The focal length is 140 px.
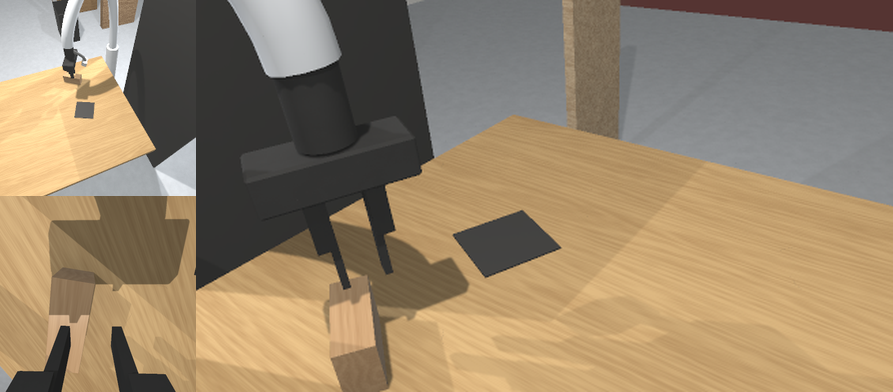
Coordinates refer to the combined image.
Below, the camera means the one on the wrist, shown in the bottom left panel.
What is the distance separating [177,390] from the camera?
9.93 inches

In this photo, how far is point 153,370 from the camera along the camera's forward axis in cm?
23.5

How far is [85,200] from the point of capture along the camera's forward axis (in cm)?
15.3

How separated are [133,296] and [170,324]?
0.231 ft

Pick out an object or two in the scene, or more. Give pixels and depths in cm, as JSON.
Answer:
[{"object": "block", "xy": [70, 310], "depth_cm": 13.2}]

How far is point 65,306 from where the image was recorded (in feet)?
0.427

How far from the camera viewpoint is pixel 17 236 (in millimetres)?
159

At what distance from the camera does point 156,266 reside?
0.180 metres

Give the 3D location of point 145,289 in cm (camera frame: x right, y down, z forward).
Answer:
(5.9, -0.6, 18.9)

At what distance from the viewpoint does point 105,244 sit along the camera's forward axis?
0.169 meters

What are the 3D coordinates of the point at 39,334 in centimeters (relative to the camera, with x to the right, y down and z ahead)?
(-8.6, 5.9, 20.2)

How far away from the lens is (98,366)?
22.7 centimetres
